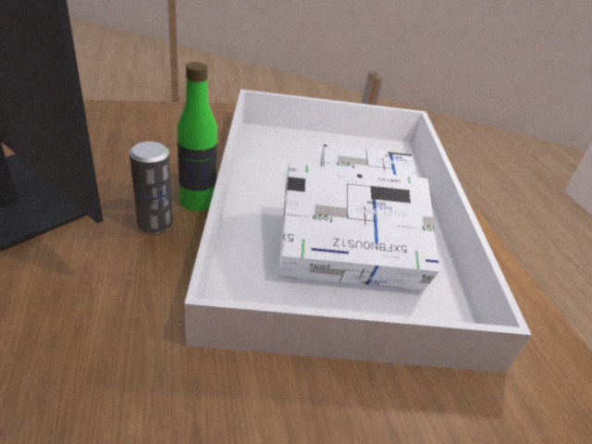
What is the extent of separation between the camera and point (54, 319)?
576 mm

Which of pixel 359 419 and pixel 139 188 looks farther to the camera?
pixel 139 188

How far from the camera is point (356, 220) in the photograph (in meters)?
0.67

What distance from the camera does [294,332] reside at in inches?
21.72

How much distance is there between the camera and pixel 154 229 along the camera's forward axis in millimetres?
709

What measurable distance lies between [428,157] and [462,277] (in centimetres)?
30.8

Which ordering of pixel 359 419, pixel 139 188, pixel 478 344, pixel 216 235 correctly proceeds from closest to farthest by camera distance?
pixel 359 419 → pixel 478 344 → pixel 139 188 → pixel 216 235

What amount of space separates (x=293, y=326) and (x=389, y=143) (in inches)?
24.07

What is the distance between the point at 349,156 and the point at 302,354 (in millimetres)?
386

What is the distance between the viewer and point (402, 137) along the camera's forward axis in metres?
1.05

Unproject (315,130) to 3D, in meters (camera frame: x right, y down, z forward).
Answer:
(0.044, -0.201, 1.042)

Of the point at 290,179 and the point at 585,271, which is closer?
the point at 290,179

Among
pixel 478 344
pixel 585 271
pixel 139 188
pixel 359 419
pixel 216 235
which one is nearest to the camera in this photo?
pixel 359 419

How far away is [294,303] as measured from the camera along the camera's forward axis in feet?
2.10

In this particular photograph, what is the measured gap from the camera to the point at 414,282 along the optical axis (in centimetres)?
67.1

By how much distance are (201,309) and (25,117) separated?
31.4cm

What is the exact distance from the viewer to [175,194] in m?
0.80

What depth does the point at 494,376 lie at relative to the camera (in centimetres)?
58.8

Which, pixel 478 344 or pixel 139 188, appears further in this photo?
pixel 139 188

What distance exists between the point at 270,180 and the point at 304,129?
226 millimetres

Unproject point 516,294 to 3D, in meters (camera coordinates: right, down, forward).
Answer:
(0.332, 0.109, 0.711)

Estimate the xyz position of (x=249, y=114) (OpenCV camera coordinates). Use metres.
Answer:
(-0.101, -0.233, 1.020)

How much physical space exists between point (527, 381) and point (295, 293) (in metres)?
0.31
